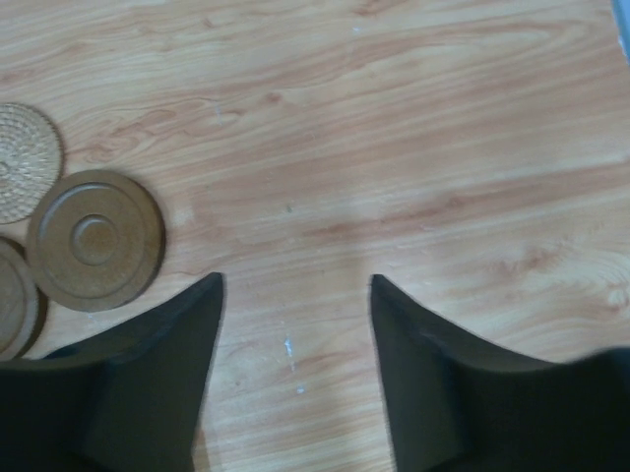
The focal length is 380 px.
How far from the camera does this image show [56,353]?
2.94 inches

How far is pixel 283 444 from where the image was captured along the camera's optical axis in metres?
0.282

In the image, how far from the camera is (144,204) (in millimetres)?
296

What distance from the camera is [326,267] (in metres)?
0.288

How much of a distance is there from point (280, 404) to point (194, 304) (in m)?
0.203

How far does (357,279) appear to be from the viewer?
0.285 m

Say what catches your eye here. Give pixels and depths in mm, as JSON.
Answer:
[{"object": "dark coaster", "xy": [95, 239], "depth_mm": 302}]

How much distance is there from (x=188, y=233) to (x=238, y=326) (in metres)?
0.082

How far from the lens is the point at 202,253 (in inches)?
11.64

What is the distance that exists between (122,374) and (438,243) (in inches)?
9.77

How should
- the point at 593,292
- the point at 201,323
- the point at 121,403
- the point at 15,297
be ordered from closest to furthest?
the point at 121,403 < the point at 201,323 < the point at 593,292 < the point at 15,297

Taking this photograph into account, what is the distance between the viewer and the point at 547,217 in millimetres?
277

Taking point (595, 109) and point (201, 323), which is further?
point (595, 109)

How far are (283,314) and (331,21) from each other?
23.1cm

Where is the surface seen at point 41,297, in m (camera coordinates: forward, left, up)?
(0.304, 0.217, -0.052)

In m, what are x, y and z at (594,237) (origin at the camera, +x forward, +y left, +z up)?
(0.274, -0.204, -0.003)

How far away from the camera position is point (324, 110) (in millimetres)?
295
